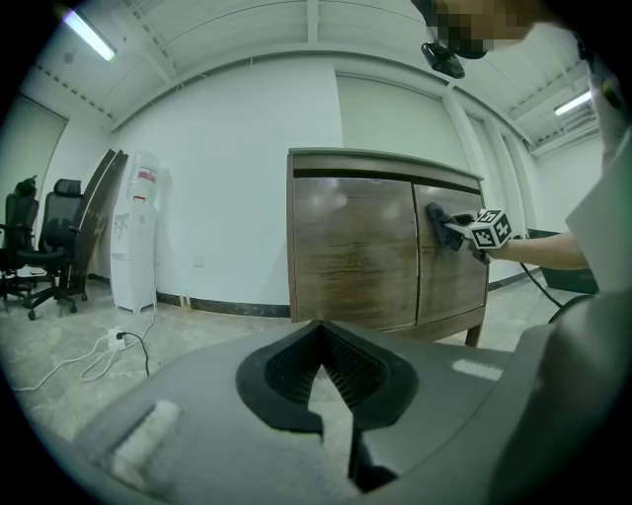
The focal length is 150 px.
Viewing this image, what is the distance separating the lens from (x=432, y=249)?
39.8 centimetres

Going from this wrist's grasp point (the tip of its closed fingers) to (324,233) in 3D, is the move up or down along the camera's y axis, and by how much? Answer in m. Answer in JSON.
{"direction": "up", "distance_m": 0.095}

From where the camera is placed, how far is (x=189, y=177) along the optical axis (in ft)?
2.947

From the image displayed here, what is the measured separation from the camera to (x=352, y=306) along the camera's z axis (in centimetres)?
39.0

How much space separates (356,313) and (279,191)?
830 millimetres

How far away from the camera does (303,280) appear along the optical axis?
385 millimetres

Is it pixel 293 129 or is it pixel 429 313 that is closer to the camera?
pixel 429 313

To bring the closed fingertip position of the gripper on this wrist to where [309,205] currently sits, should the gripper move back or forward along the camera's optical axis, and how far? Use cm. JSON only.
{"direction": "forward", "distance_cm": 27.8}

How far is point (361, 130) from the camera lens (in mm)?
1121

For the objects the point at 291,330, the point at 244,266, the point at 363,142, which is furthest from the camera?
the point at 363,142

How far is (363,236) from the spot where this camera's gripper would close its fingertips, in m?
0.320

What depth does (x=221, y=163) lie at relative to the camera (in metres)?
0.904

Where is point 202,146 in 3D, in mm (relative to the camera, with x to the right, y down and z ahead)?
(-938, -848, 902)

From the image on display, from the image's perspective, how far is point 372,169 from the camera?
393 millimetres

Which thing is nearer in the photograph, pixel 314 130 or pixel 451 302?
pixel 451 302

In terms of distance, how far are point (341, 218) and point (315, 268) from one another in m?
0.150

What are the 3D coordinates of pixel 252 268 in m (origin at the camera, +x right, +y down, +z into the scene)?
(-0.408, 0.124, 0.893)

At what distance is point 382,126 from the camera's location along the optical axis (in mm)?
1115

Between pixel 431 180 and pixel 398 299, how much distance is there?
0.405 m

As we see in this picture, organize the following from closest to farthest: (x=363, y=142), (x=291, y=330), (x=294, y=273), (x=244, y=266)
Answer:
1. (x=291, y=330)
2. (x=294, y=273)
3. (x=244, y=266)
4. (x=363, y=142)

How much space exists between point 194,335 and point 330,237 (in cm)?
86.2

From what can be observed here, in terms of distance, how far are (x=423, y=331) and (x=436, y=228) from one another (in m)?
0.340

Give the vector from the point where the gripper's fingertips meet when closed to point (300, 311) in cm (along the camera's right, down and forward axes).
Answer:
(-5.2, 11.5, 27.4)

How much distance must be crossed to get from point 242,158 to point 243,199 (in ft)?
1.076

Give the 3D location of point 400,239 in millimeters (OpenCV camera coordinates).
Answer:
(241, -29, 398)

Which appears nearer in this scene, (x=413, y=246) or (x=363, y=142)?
(x=413, y=246)

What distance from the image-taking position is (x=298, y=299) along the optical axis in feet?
1.260
